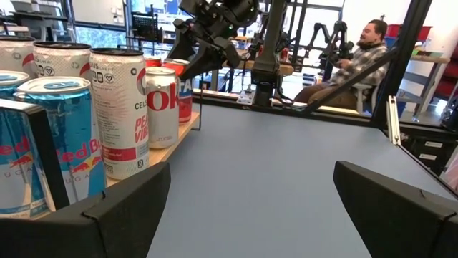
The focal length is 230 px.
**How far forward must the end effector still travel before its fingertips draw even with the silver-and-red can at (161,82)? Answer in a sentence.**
Along where the gripper points, the separation between its tips and the silver-and-red can at (161,82) is 23.8 cm.

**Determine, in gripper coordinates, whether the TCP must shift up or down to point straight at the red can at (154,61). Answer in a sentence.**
To aim directly at the red can at (154,61), the end effector must shift, in its own frame, up.

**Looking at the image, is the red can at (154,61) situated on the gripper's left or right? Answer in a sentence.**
To line up with the red can at (154,61), the gripper must shift left.

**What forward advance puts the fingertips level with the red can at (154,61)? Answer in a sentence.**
The red can at (154,61) lies ahead of the gripper tips, along the gripper axis, by 34.7 cm.

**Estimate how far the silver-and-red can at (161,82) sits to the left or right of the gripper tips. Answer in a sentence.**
The side offset from the fingertips to the silver-and-red can at (161,82) works out to 11.1 cm left.

